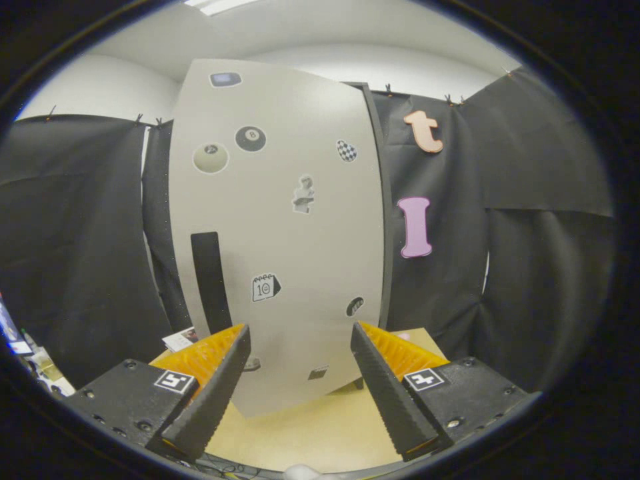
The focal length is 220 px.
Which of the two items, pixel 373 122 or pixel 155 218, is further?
pixel 155 218

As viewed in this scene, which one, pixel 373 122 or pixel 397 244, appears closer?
pixel 373 122

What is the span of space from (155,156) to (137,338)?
1288mm

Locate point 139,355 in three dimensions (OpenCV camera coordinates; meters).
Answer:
(-1.018, 0.765, 0.755)

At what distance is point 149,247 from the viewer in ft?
3.27

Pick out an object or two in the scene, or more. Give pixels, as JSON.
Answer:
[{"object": "tall pale shoe cabinet", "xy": [287, 253]}, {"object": "long black vertical handle", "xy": [211, 280]}, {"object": "light wooden floor", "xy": [300, 426]}]

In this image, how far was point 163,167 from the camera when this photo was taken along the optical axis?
3.285ft

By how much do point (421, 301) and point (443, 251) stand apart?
33.2 centimetres

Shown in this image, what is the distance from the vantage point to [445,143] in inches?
39.06

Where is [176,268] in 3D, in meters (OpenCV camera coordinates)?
(-0.783, 0.174, 1.004)

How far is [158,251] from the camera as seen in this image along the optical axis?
999 mm

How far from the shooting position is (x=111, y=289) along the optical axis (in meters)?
0.72

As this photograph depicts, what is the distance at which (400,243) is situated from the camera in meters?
1.05

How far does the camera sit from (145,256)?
0.95 m

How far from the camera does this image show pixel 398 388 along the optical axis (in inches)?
2.91

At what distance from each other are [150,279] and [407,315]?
1.48 meters

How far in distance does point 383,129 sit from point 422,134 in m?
0.23

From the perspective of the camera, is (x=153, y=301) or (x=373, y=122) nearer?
(x=373, y=122)
